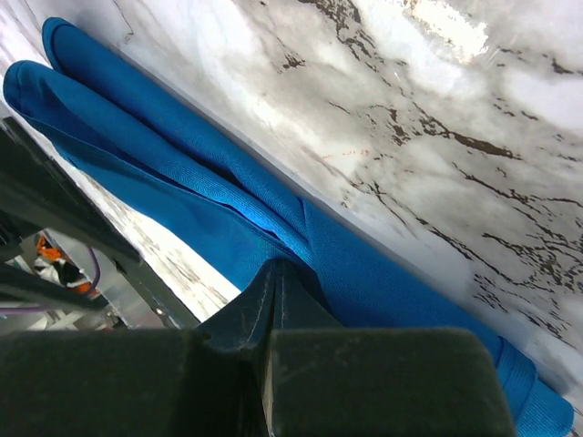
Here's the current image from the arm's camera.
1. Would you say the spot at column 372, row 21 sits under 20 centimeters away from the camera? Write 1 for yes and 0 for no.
1
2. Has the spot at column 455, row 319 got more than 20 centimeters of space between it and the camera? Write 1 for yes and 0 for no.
0
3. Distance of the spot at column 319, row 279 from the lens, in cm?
11.9 centimeters.
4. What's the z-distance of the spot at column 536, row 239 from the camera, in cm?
7.8 centimeters.
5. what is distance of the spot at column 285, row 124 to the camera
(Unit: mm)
110 millimeters.
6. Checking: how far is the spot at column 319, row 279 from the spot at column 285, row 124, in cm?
5.1 centimeters.
